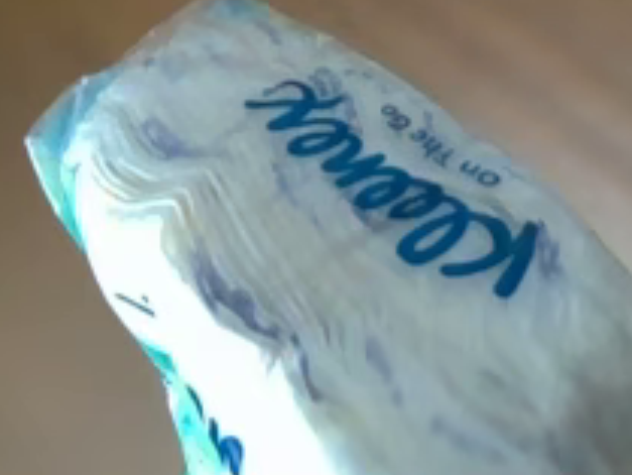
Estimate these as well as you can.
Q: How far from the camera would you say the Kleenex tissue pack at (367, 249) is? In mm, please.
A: 83 millimetres
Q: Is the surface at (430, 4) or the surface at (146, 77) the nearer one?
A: the surface at (146, 77)
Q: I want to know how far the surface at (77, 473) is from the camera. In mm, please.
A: 292 millimetres
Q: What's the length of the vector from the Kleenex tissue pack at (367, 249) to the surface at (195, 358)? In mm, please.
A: 17 millimetres
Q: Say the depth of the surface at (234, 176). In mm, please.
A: 90 millimetres
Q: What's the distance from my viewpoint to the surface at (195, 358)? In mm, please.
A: 83 millimetres
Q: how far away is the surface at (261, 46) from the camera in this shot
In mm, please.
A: 102 millimetres
